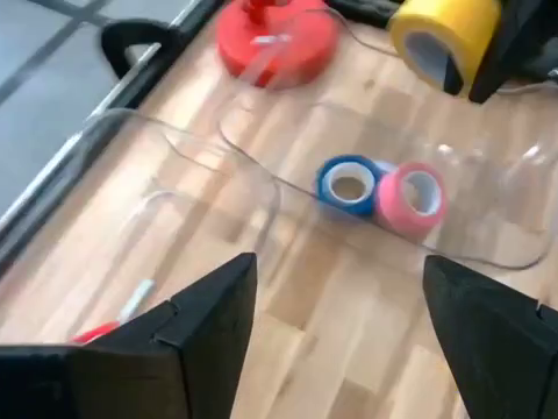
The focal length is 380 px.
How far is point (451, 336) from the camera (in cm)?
9.1
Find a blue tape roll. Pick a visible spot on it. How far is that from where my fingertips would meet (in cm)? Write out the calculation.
Where the fingertips would meet: pixel (343, 279), depth ≈ 11.0 cm
Blue tape roll: pixel (353, 167), depth ≈ 36.2 cm
Forward = object depth − fingertip depth = 36.2 − 11.0 = 25.2 cm
Right of the fingertips ≈ 3.4 cm
Down from the fingertips ≈ -6.4 cm
Straight-line distance = √(forward² + right² + down²) = √(25.2² + 3.4² + (-6.4)²) = 26.2 cm
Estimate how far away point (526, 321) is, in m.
0.067
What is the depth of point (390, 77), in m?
0.451
